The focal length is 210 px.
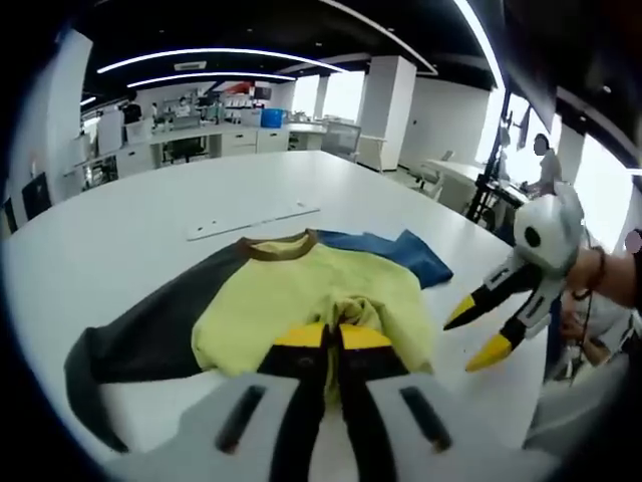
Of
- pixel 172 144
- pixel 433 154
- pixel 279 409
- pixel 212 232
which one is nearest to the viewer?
pixel 279 409

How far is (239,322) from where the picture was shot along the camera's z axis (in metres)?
0.208

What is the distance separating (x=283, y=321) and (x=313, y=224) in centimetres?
23.8

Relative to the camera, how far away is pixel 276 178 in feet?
2.083

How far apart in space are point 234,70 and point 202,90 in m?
1.194

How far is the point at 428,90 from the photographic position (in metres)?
3.838

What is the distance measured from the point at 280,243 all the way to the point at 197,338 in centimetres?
20.7

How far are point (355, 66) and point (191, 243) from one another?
6.228 m

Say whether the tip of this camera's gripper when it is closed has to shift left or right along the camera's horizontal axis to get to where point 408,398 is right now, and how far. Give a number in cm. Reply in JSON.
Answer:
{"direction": "right", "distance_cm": 2.7}

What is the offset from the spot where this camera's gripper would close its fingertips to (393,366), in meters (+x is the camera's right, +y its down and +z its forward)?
(0.027, -0.001, -0.058)

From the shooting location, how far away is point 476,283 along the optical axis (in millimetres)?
330

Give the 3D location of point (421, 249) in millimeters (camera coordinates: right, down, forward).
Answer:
(172, 25, 366)

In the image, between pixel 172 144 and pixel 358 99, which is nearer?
pixel 172 144

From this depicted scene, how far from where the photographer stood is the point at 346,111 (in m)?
5.098

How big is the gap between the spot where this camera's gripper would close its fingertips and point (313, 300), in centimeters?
13.8

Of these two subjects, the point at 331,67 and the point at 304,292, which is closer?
the point at 304,292

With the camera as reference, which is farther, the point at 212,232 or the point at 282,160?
the point at 282,160

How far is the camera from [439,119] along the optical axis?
12.881 ft

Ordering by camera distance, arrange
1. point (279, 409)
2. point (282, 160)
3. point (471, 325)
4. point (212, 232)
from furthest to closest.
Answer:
point (282, 160)
point (212, 232)
point (471, 325)
point (279, 409)

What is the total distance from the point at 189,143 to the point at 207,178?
264.5cm

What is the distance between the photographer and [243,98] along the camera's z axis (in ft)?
15.752

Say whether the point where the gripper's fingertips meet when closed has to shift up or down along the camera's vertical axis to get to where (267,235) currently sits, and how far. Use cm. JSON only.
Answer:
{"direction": "up", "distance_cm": 5.1}

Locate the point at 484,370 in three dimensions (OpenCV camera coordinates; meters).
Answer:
(0.202, 0.175, 0.177)

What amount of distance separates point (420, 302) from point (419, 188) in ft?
10.573

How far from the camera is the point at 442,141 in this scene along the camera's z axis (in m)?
4.051

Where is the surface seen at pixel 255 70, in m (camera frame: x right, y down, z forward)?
(-2.393, -5.352, 5.021)

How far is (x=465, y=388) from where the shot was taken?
6.27 inches
